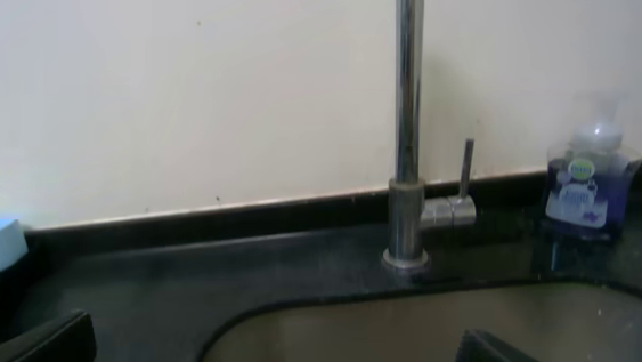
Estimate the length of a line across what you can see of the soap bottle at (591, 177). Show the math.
Physical size ~ 16.2 cm
Opposite edges: (586, 238), (600, 95)
Size in the image = sqrt((600 - 586)**2 + (238 - 95)**2) = 144 px
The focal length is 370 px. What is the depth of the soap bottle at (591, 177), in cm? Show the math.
Depth = focal length * physical size / size in the image = 370 * 16.2 / 144 = 41.6 cm
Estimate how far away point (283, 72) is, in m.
0.445
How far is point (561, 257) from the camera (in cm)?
40.8
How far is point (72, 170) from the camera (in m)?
0.498
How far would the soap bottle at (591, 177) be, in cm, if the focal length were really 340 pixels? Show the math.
Depth = focal length * physical size / size in the image = 340 * 16.2 / 144 = 38.2 cm
